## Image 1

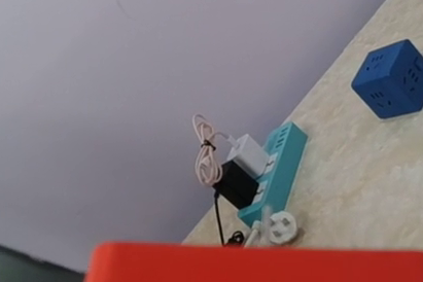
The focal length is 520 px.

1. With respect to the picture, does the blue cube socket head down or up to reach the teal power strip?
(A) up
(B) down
(B) down
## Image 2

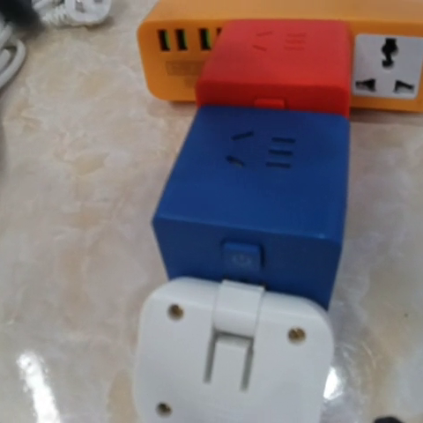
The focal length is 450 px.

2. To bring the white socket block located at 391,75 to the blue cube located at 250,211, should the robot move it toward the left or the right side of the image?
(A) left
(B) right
(A) left
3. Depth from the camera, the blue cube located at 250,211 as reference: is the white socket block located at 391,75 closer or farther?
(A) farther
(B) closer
(A) farther
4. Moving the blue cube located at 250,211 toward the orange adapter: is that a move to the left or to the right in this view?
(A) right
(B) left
(A) right
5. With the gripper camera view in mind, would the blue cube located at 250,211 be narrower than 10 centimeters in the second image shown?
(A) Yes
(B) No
(A) Yes
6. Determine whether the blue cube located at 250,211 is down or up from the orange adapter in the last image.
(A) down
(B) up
(A) down
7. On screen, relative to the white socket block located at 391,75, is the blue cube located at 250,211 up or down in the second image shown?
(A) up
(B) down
(B) down
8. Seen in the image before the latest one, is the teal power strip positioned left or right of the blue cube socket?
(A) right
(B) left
(B) left
